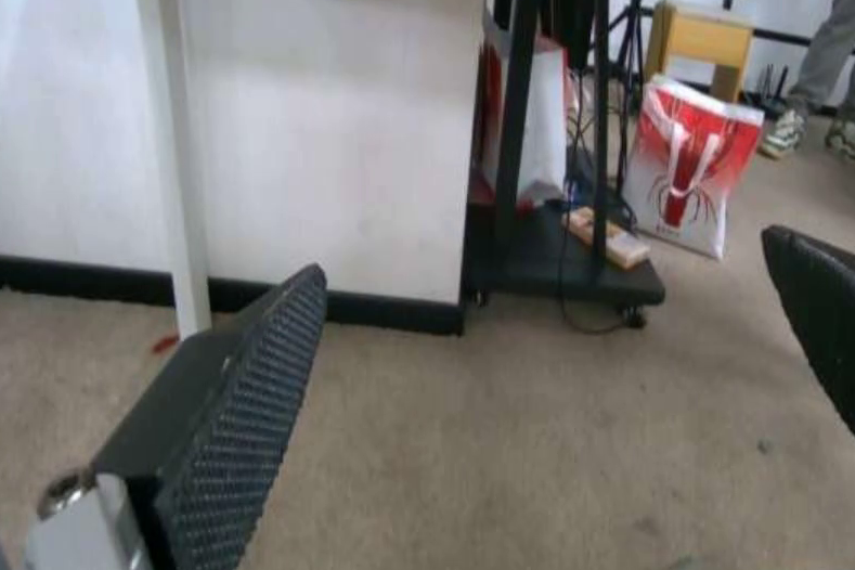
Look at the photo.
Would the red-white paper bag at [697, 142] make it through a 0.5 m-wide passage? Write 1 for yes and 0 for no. 1
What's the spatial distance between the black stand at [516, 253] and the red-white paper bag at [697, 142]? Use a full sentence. The Euclidean distance from the black stand at [516, 253] to the red-white paper bag at [697, 142] measures 0.56 m.
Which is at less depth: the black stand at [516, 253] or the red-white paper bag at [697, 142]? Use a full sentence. Weighing the black stand at [516, 253] against the red-white paper bag at [697, 142] for camera distance, the nearer is the black stand.
